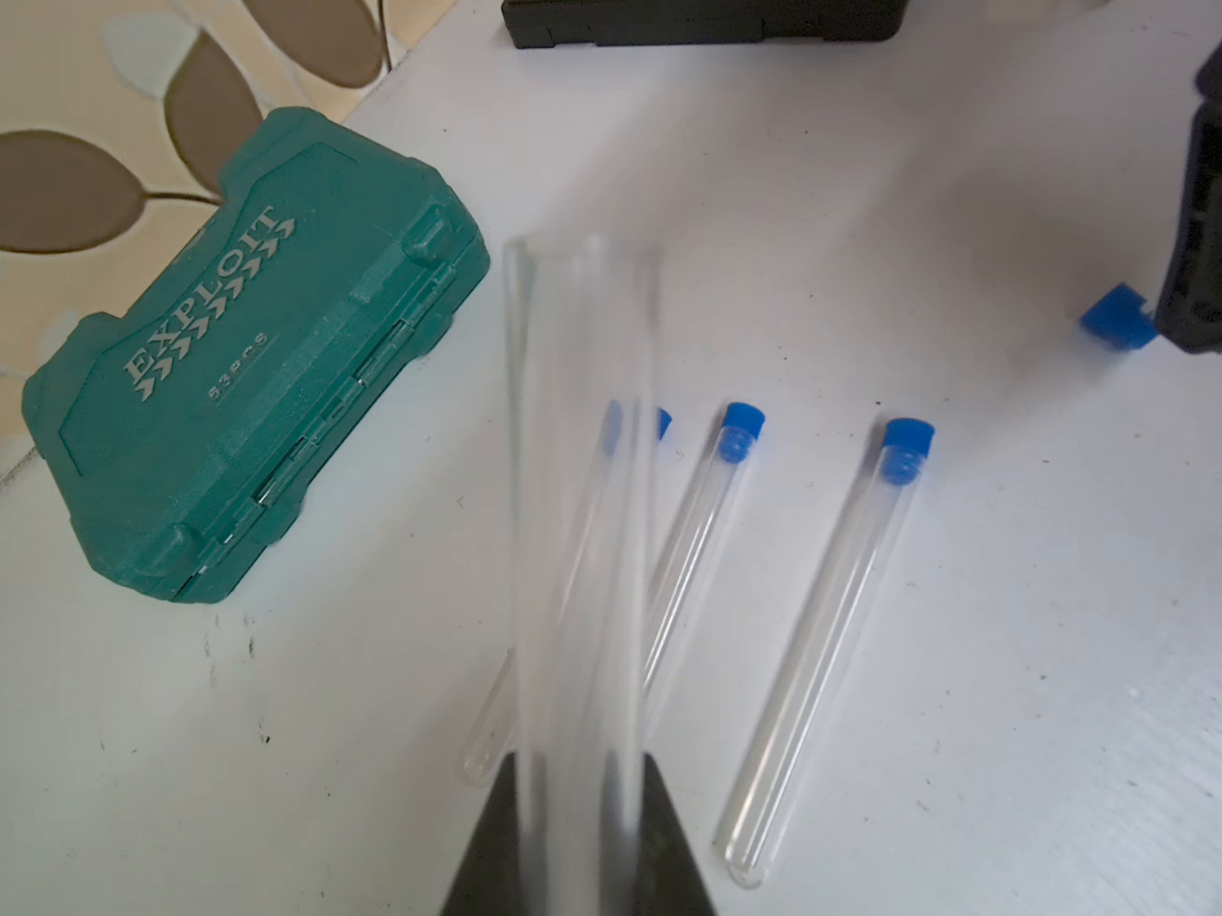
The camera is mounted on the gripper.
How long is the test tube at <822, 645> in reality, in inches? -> I'd say 6.4 inches.
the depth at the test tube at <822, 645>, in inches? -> Maybe 7.6 inches.
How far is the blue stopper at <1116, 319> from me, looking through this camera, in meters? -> About 0.200 meters.
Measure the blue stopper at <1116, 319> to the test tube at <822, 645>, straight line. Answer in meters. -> Around 0.156 meters.
